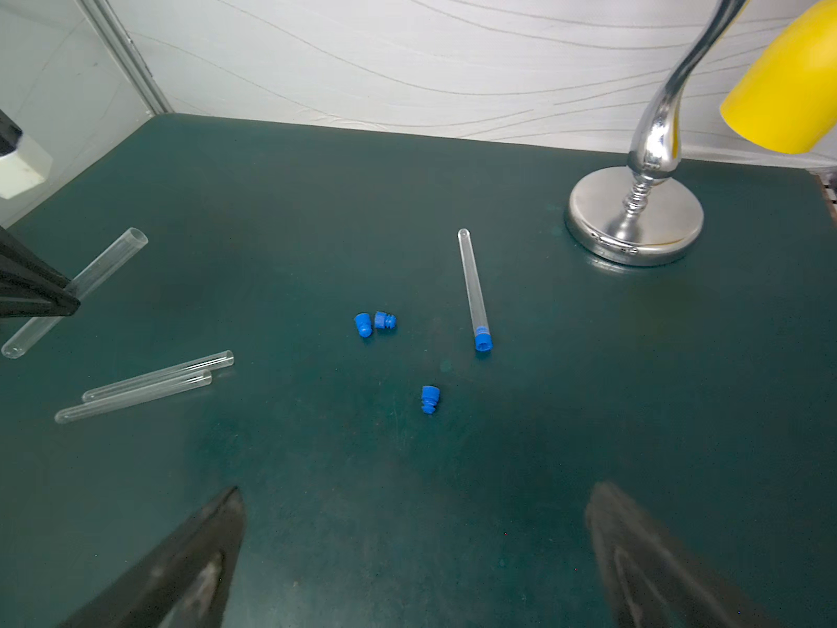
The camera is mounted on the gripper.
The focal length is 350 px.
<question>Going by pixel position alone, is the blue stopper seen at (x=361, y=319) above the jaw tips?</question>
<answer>Yes</answer>
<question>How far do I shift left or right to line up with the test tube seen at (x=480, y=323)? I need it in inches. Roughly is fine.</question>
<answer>3 inches to the right</answer>
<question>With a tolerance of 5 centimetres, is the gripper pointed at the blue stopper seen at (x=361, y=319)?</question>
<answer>No</answer>
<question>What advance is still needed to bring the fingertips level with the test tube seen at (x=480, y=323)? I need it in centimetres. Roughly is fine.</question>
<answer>Approximately 26 centimetres</answer>
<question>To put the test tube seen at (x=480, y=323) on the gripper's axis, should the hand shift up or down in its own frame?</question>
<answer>Down</answer>
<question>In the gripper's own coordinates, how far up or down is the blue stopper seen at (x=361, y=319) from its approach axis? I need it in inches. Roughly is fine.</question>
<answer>4 inches down</answer>
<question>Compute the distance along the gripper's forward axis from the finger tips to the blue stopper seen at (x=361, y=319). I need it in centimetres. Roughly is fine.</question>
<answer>Approximately 26 centimetres</answer>
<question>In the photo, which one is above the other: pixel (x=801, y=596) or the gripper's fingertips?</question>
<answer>The gripper's fingertips</answer>
